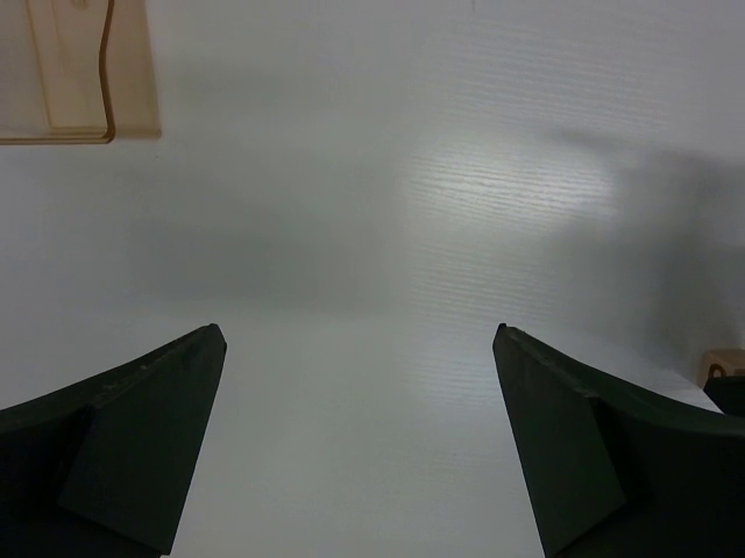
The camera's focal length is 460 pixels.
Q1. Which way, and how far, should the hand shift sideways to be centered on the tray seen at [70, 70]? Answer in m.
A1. 0.171 to the left

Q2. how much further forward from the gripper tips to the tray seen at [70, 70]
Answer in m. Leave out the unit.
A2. 0.183

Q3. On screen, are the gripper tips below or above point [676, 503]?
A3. above

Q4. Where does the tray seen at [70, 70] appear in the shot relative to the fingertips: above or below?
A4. above

